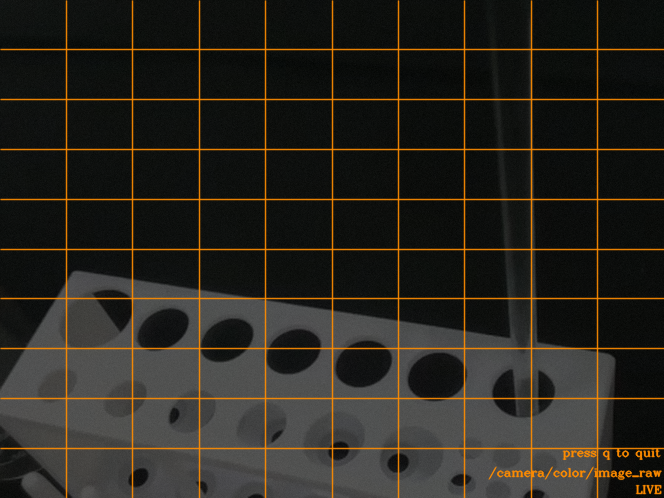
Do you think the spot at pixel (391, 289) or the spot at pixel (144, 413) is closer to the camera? The spot at pixel (144, 413).
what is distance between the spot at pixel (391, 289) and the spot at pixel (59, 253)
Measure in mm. 201mm.
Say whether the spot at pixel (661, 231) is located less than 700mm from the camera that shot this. Yes.
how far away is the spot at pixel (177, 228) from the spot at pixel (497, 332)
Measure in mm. 201mm.
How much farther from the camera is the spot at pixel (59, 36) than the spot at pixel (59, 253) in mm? 146mm.
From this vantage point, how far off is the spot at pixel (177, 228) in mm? 538mm.
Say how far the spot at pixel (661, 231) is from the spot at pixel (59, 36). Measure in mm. 454mm.
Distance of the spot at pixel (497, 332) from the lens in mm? 447mm.
